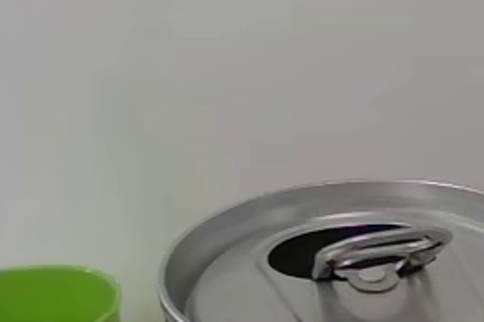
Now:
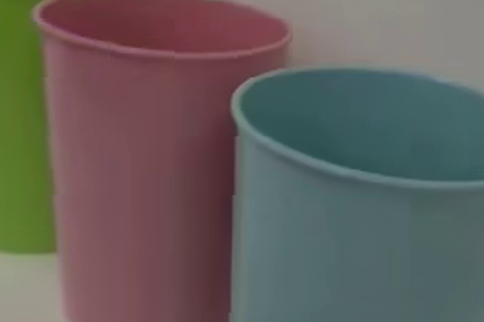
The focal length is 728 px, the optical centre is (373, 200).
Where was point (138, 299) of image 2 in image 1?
out of view
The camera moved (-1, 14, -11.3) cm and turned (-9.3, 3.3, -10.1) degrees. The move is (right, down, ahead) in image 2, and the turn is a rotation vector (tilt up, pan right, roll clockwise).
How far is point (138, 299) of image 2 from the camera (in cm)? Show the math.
Match in image 1: out of view, so can't triangulate
Depth by eye ≈ 48.6 cm
